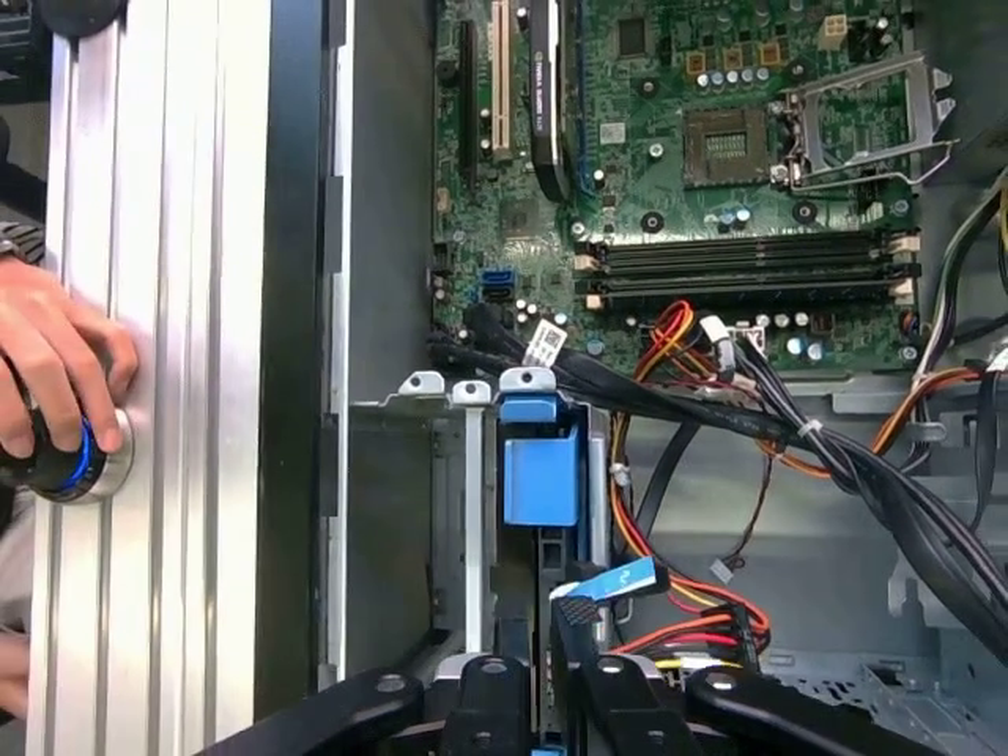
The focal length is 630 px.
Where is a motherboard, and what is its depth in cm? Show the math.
Position in the image: (618, 177)
Edge pixels: (435, 189), (911, 189)
Size in pixels = 911 - 435 = 476 px
Physical size ≈ 24.2 cm
Depth = focal length · physical size / size in pixels = 630 · 24.2 / 476 = 32.0 cm
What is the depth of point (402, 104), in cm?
30.6
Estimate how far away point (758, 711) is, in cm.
10.0
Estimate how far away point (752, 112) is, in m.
0.320
